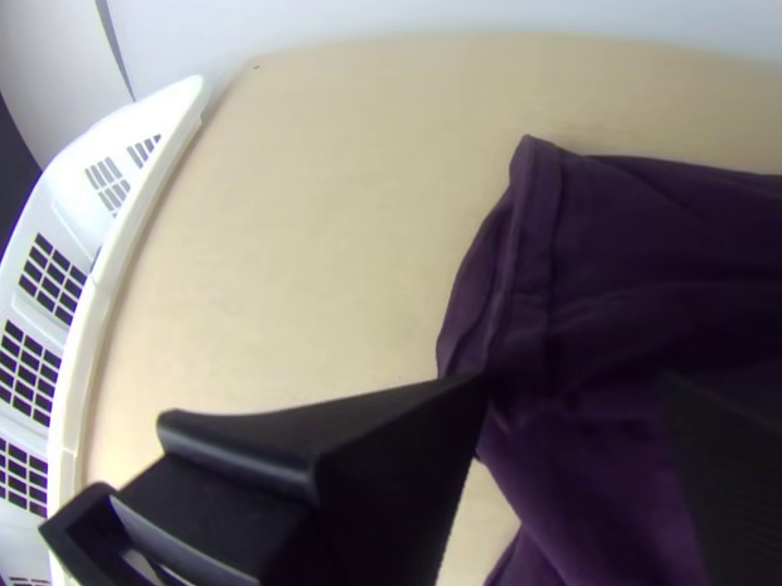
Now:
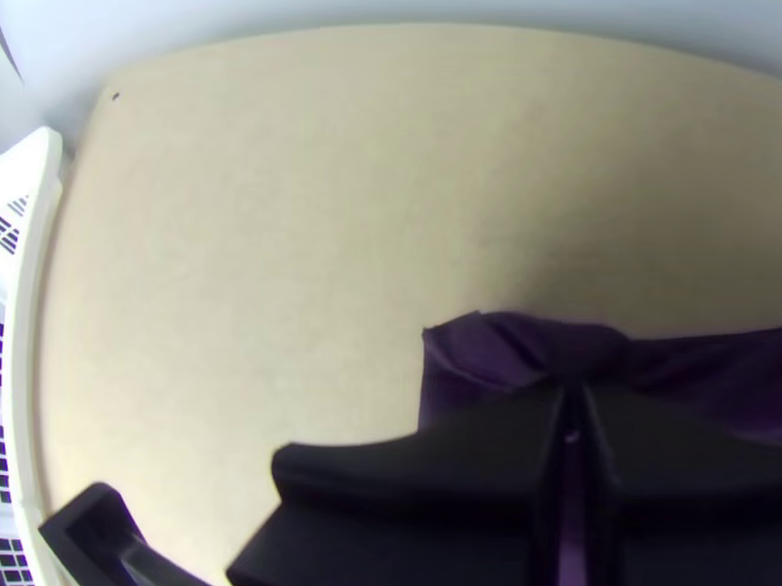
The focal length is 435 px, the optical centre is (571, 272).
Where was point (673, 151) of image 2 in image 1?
[656, 88]
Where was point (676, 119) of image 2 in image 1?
[659, 74]
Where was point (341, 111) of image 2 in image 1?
[435, 68]
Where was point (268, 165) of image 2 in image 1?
[386, 91]
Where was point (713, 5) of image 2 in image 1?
[696, 26]
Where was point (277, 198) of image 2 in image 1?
[392, 105]
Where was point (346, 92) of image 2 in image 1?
[438, 61]
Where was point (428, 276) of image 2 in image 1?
[491, 136]
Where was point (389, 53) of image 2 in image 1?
[465, 44]
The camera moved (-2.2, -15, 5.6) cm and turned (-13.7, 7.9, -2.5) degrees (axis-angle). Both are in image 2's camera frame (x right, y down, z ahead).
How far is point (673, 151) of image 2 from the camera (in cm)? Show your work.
Same point in image 1: (656, 88)
Lens distortion: too large to triangulate
Depth by eye: about 22.6 cm
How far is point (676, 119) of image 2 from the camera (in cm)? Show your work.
Same point in image 1: (659, 74)
Lens distortion: too large to triangulate
Depth by eye: about 23.6 cm
